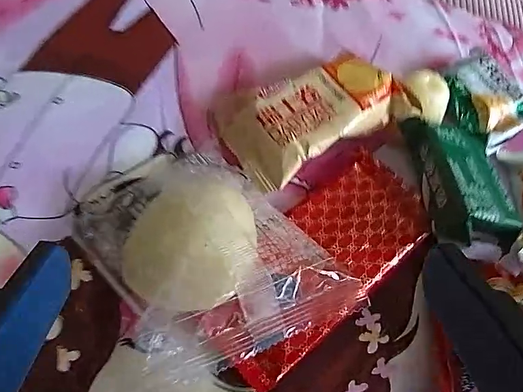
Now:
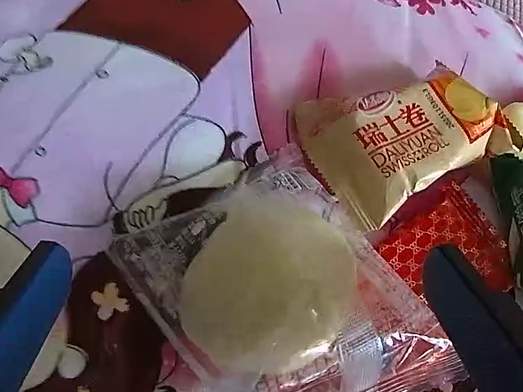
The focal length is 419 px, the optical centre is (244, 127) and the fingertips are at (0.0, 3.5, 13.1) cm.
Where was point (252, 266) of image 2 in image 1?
[171, 230]
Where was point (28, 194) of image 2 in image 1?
[8, 199]
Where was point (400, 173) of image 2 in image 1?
[293, 142]
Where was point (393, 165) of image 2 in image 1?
[287, 137]
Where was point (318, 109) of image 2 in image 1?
[231, 104]
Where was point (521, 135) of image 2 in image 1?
[419, 97]
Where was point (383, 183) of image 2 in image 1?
[279, 153]
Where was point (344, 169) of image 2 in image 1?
[252, 147]
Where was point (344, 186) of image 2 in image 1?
[251, 161]
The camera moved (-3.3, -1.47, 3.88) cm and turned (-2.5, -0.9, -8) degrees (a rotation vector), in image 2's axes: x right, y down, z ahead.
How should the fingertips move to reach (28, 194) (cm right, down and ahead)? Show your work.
Match in image 1: (8, 199)
Lens distortion: significant, but it mostly cancels in the depth
With the camera's turn undone = (8, 199) rotated by (2.5, 0.9, 8) degrees = (11, 147)
Parallax in y = 147 − 194 = -47 px
Pixels from centre = 147 − 127 = 20 px
Depth = (focal length × move down − pixels from centre × move ahead) / parallax = (419 × (-1.47) − 20 × 3.88) / (-47) = (-615.93 − 77.6) / (-47) = -693.53 / (-47) = 14.8 cm
Right of the camera ≈ -8.5 cm
Down from the camera ≈ 2.7 cm
Offset = (right, down, depth) − fingertips = (-8.5, 2.7, 14.8) − (0.0, 3.5, 13.1) = (-8.5, -0.8, 1.7) cm
Between the fingers? no
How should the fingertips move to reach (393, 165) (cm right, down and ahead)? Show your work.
Match in image 1: (287, 137)
Lens distortion: small
With the camera's turn undone = (287, 137) rotated by (2.5, 0.9, 8) degrees = (293, 125)
Parallax in x = 293 − 393 = -100 px
Pixels from centre = 293 − 244 = 49 px
Depth = (focal length × move right − pixels from centre × move ahead) / parallax = (419 × (-3.3) − 49 × 3.88) / (-100) = (-1382.7 − 190.12) / (-100) = -1572.82 / (-100) = 15.7 cm
Right of the camera ≈ 5.9 cm
Down from the camera ≈ 1.5 cm
Offset = (right, down, depth) − fingertips = (5.9, 1.5, 15.7) − (0.0, 3.5, 13.1) = (5.9, -2.0, 2.6) cm
Between the fingers? no
